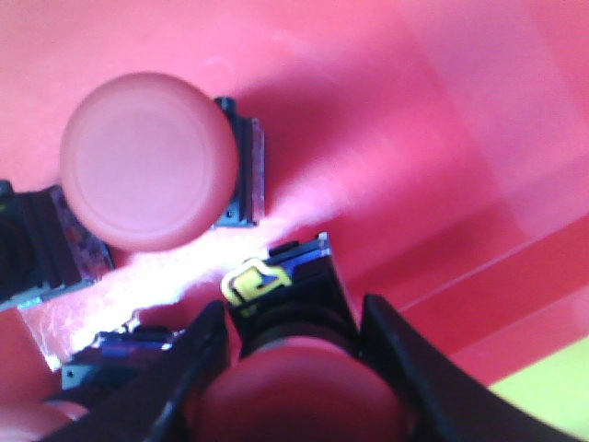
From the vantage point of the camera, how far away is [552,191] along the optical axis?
0.532ft

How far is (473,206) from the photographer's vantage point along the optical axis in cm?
16.5

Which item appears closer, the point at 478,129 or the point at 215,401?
the point at 215,401

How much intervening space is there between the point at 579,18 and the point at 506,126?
0.04 m

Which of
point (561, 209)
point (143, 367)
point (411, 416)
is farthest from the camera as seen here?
point (561, 209)

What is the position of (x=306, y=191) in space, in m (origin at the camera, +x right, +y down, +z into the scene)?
(0.005, -0.007, 0.170)

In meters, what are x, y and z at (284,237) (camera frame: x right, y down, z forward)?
(-0.003, 0.010, 0.171)

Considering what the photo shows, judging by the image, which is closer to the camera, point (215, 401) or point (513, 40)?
point (215, 401)

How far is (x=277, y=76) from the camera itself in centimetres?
16.9

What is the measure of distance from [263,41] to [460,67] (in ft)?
0.24

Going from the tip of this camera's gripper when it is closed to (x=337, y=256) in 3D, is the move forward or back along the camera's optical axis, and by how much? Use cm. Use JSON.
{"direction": "forward", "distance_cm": 5.3}

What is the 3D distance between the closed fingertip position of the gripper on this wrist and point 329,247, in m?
0.02

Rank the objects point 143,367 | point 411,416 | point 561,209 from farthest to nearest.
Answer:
point 561,209 > point 143,367 > point 411,416

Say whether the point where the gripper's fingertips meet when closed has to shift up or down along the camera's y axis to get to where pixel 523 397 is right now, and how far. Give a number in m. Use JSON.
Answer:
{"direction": "down", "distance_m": 0.036}

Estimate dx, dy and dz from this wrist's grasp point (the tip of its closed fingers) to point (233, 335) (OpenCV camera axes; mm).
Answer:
(-19, 3, 9)

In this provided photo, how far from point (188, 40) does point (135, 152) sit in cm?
9.1

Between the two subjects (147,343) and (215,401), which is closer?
(215,401)

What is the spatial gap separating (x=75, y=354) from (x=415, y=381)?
120 millimetres

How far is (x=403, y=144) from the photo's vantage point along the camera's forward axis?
0.546ft

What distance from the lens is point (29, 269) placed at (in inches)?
5.45

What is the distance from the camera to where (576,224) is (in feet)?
0.52

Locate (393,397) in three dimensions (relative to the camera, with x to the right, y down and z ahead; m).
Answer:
(0.017, 0.031, 0.076)

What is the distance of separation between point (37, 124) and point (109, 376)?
0.334 ft

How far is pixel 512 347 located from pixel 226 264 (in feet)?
0.33

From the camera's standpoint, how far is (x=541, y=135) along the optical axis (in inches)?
6.39

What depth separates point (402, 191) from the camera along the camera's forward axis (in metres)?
0.17

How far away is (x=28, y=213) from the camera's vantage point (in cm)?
14.1
